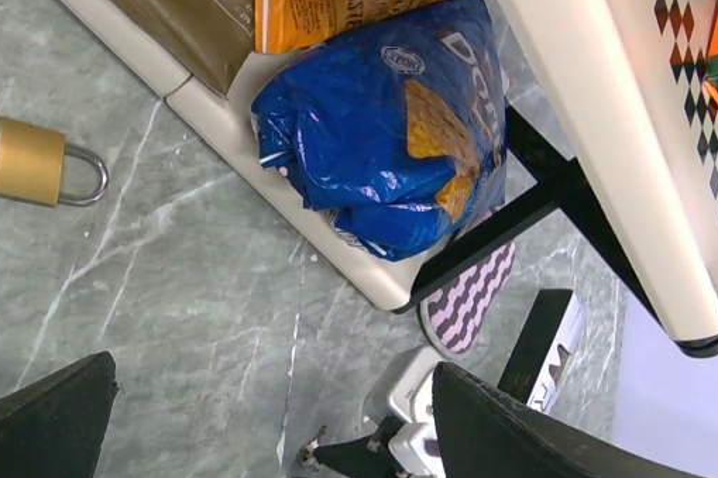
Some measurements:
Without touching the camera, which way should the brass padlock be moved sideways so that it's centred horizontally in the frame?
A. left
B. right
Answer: B.
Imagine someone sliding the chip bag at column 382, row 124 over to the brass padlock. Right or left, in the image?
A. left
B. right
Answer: A.
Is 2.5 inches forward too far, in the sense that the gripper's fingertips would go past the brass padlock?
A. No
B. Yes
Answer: A.
